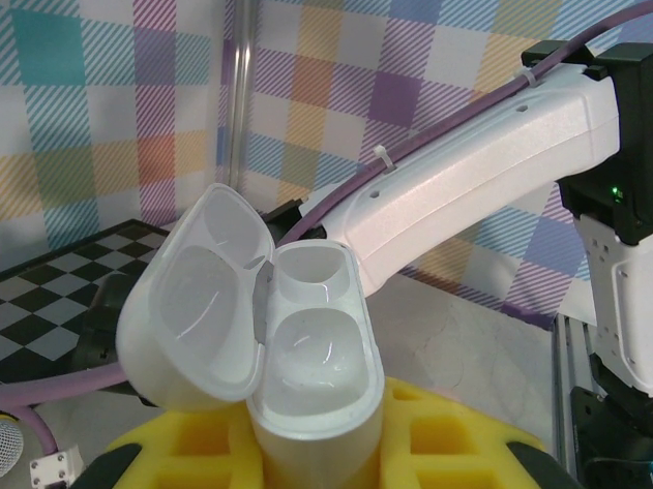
Operator: farther from camera: the charging case @ column 309, row 348 than point column 493, row 112?
Robot: Nope
Operator: farther from camera: point column 423, row 354 than point column 399, row 148?
Robot: Yep
Operator: farther from camera: point column 358, row 139 than point column 310, row 227?
Robot: Yep
Operator: farther from camera: point column 365, row 228 than point column 573, row 370?
Robot: Nope
Operator: How far is it from point column 493, row 112 over to the charging case @ column 309, row 348?
Robot: 21.4 centimeters
Operator: Distance, point column 423, row 354 to point column 310, row 227?
Robot: 40.9 centimeters
